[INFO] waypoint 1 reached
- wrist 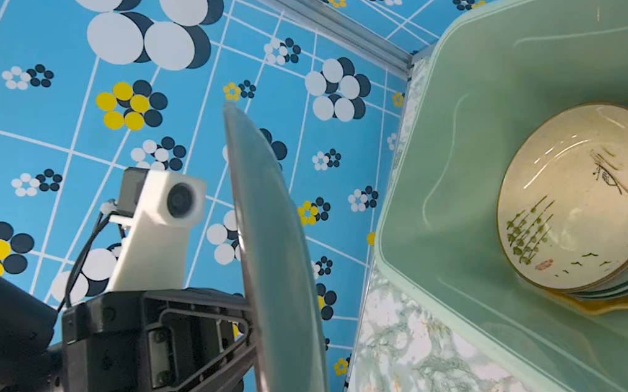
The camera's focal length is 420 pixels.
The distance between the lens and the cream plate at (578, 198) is 0.386 m.
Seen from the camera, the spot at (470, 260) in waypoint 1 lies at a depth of 0.468 m.
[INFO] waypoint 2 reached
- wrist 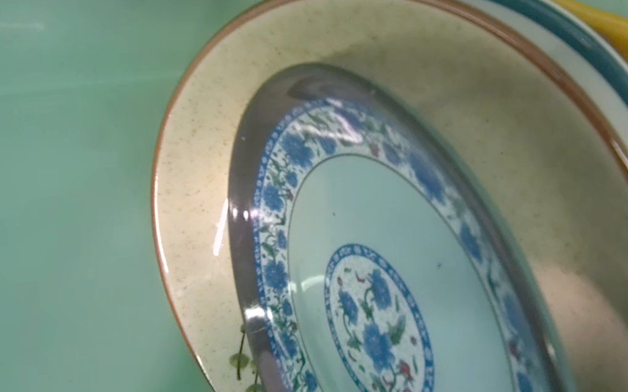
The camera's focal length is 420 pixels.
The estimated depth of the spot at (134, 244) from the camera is 0.178 m.
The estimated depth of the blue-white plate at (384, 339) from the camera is 0.139 m.
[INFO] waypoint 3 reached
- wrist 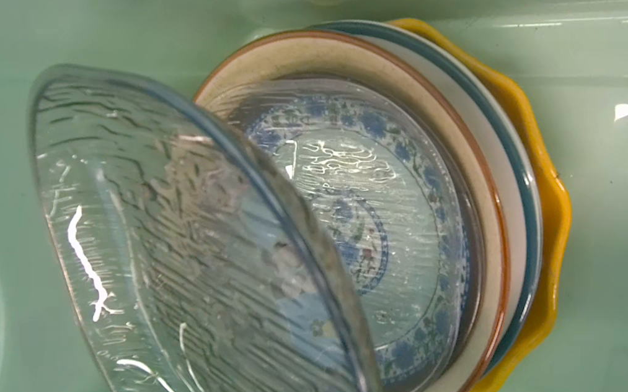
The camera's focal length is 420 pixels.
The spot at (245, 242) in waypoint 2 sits 0.170 m from the camera.
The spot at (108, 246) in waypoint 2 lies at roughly 0.169 m from the camera.
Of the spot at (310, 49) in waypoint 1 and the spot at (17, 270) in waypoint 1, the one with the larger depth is the spot at (310, 49) in waypoint 1.
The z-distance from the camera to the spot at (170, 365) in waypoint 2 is 0.194 m.
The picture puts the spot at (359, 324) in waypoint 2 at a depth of 0.149 m.
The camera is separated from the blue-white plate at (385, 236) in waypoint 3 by 0.188 m.
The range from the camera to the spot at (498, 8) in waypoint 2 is 0.100 m.
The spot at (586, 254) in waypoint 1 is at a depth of 0.361 m.
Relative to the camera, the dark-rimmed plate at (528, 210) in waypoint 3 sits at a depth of 0.157 m.
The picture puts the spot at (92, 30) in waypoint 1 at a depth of 0.697 m.
